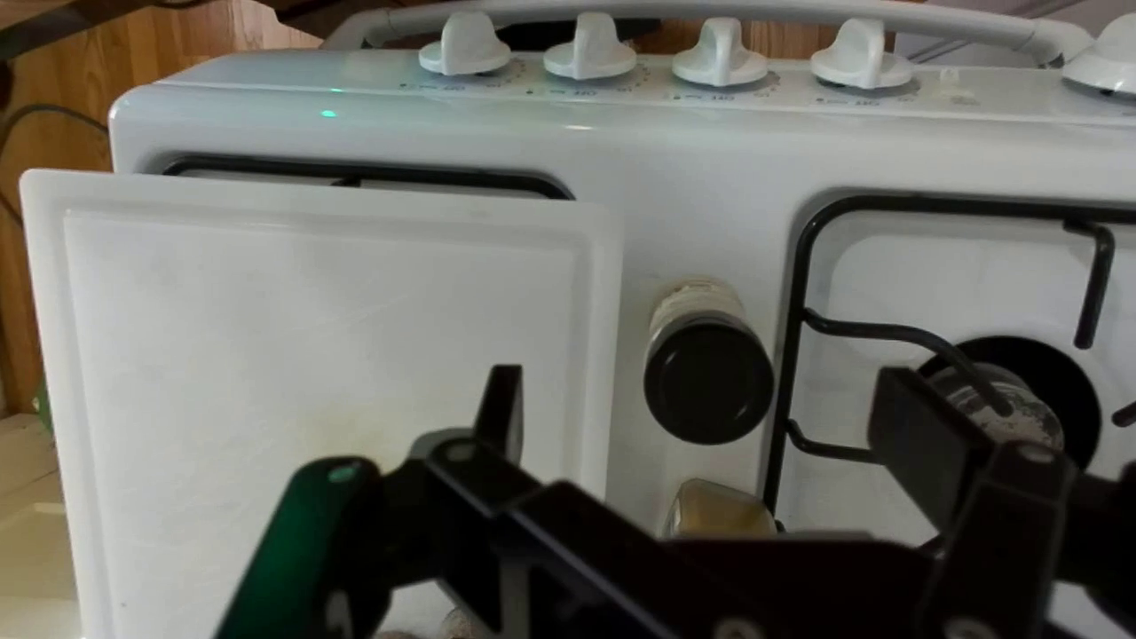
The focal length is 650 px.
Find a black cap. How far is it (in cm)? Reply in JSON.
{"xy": [707, 375], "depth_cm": 23.1}
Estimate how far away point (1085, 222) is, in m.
0.293
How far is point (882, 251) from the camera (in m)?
0.313
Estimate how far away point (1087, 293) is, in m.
0.310
